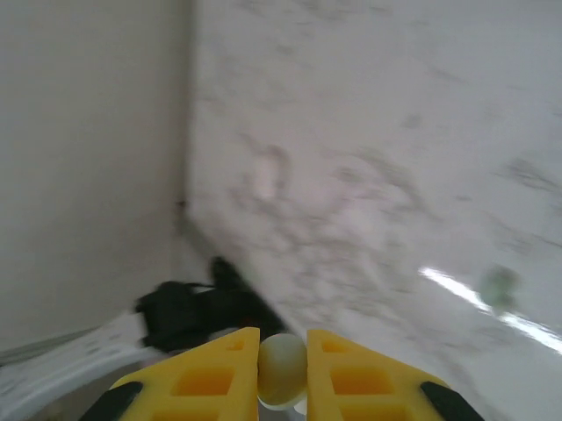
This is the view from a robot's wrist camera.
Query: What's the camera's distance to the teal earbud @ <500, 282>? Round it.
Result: That's 0.23 m.
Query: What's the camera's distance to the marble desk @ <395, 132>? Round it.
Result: That's 0.28 m.
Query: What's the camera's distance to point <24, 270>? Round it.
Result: That's 0.63 m.
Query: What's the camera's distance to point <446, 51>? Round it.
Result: That's 0.24 m.
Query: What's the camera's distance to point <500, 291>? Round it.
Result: That's 0.23 m.
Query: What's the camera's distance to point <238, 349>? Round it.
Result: That's 0.08 m.
